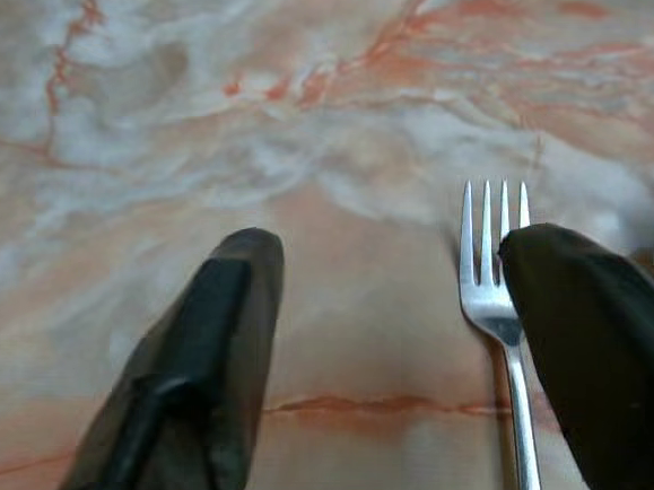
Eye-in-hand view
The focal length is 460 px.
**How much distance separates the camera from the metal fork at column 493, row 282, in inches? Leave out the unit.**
5.6

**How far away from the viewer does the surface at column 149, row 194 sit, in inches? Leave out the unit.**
7.3

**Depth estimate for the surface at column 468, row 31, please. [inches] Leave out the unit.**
9.4

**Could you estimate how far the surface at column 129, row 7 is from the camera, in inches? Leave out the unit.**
11.3

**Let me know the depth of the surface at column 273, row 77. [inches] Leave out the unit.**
9.0

